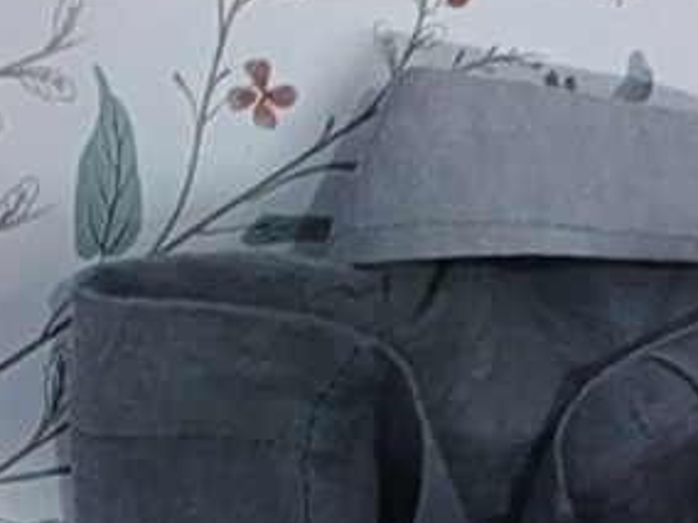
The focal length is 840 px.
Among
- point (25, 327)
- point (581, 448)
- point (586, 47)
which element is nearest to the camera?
point (25, 327)

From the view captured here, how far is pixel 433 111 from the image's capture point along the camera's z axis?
0.583 feet

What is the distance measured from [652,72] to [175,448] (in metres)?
0.168

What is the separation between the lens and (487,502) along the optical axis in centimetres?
18.0

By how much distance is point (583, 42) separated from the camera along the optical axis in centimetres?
21.3

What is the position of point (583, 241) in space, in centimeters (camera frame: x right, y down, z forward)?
(5.3, -0.5, 18.6)

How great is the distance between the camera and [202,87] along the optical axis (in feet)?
0.524

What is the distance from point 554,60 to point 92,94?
11.7 centimetres

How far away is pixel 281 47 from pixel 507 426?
0.314 feet

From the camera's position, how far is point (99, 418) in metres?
0.142

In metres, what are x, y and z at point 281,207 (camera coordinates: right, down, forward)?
(-0.014, -0.011, 0.169)

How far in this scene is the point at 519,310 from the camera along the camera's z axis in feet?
0.607

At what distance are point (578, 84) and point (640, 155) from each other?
25 mm

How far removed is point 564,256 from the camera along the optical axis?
186mm

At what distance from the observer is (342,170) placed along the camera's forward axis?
0.176 metres

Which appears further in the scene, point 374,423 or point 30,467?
point 374,423

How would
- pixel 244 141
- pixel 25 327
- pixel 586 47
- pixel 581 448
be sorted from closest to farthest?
1. pixel 25 327
2. pixel 244 141
3. pixel 581 448
4. pixel 586 47

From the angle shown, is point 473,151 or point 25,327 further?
point 473,151

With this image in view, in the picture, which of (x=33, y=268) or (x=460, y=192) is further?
(x=460, y=192)

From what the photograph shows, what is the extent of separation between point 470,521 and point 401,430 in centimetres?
3.0

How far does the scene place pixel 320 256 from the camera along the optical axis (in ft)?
0.542

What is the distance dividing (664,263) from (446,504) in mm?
86

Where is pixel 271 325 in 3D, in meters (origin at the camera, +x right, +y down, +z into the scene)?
(-0.014, 0.012, 0.154)
